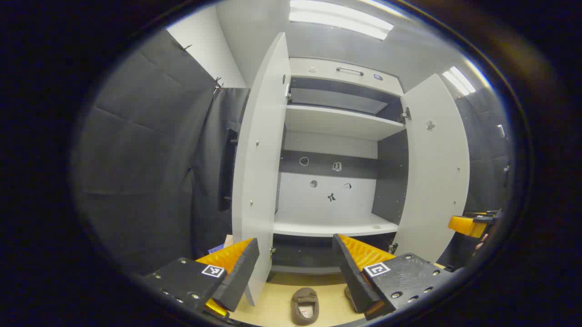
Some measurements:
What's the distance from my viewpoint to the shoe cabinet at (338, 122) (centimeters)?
54.8 centimeters
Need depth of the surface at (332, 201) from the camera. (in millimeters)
645 millimeters
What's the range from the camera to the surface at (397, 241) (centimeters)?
36.8 centimeters
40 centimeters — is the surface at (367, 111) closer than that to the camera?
no
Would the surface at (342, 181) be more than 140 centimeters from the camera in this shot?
no
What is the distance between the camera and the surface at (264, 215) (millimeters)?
285 millimeters
